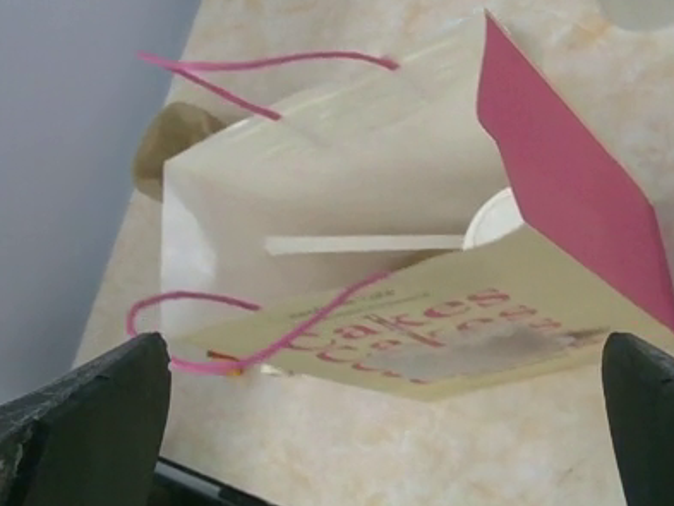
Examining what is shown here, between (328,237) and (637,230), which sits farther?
(328,237)

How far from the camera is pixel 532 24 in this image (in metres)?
0.65

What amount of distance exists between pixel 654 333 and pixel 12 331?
2.458ft

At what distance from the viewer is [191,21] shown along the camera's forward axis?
1.06 m

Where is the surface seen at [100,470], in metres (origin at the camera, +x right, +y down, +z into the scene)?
(-0.036, 0.033, 0.116)

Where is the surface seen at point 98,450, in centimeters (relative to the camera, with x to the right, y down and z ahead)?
(-3.6, 3.0, 11.5)

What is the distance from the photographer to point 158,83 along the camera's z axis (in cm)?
103.0

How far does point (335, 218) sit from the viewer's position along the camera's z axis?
49.4cm

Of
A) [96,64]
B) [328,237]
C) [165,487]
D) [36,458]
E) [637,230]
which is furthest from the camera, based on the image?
[96,64]

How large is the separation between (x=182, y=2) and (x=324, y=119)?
72.4 centimetres

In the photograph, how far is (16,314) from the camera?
0.92 metres

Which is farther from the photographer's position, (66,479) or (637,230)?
(637,230)

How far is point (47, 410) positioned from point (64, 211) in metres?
0.90

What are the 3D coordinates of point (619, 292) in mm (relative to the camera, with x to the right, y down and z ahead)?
(147, 20, 373)

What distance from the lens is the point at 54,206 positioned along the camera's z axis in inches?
37.03

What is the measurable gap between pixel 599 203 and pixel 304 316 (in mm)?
171

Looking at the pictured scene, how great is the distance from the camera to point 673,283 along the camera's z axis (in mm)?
501

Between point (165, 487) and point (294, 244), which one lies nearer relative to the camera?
point (294, 244)

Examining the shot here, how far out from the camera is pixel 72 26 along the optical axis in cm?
93.4

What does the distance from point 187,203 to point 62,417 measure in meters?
0.34

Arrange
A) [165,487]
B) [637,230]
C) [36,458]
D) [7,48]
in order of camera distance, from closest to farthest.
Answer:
[36,458], [637,230], [165,487], [7,48]

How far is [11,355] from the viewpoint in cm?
92.0

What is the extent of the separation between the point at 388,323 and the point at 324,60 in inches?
19.06
